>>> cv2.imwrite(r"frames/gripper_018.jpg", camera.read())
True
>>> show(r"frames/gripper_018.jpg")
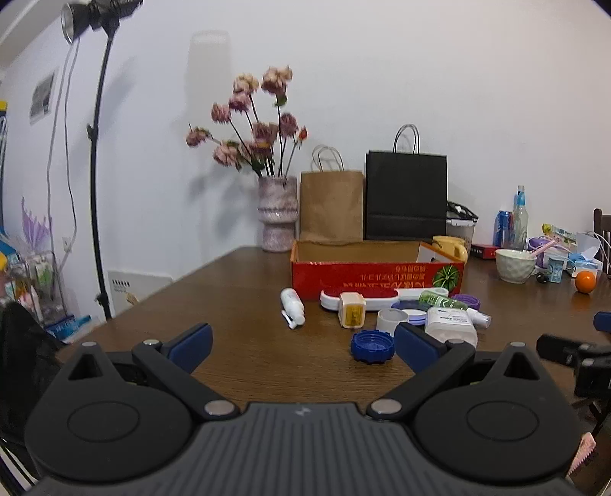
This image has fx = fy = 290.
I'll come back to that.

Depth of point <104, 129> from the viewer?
103.8cm
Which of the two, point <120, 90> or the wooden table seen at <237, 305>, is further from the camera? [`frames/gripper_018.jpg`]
Point <120, 90>
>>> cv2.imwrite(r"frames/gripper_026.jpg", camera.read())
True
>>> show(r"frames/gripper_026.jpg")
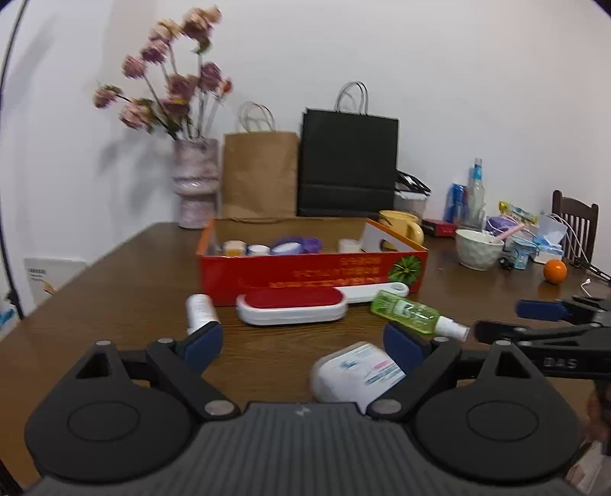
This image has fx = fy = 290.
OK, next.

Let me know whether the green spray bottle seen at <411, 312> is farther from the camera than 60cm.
Nope
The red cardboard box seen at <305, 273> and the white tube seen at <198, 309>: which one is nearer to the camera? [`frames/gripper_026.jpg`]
The white tube
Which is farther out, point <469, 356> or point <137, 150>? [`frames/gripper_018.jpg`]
Point <137, 150>
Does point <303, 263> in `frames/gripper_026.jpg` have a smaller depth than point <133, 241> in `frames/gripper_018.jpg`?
Yep
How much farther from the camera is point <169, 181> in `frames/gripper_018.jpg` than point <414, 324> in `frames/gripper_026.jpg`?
72.3cm
